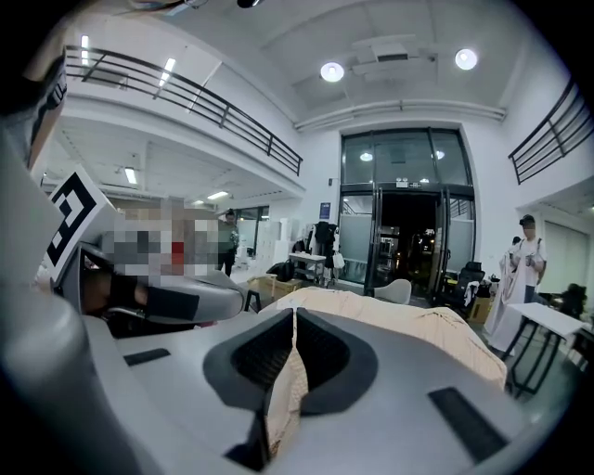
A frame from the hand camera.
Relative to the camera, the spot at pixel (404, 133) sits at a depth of 9 feet.
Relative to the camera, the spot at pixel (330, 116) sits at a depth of 10 feet.
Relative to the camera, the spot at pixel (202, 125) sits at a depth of 5 feet.
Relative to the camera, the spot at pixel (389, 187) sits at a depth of 9 feet.
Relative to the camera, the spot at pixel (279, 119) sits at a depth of 10 feet.
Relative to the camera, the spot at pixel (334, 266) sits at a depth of 10 feet.
